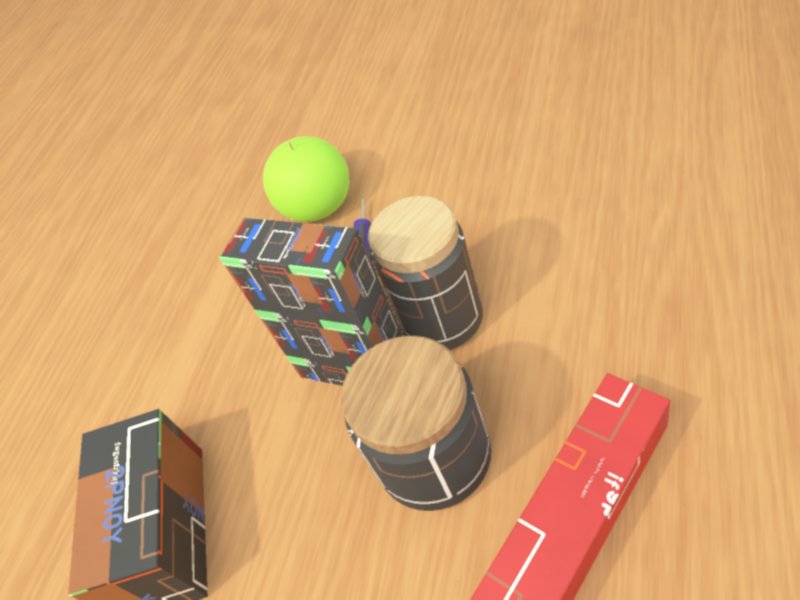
From the viewpoint of this shot, is the jar @ [426, 270] under 10 in away? Write 1 for yes and 0 for no.
0
i need the depth for the box @ [139, 513]
I need it in inches. Round it.
19
Length of the straight line joining the box @ [139, 513] and the jar @ [426, 270] (inches)? Round it.
10
Measured from the camera, is the spot at [538, 436] farther than the spot at [314, 208]? Write 1 for yes and 0 for no.
0
Say whether the spot at [263, 507] sits closer to the lens than the spot at [407, 346] does. Write 1 for yes and 0 for no.
0
What depth would a depth sensor at the camera report for the spot at [345, 180] (inches)? Round it.
27
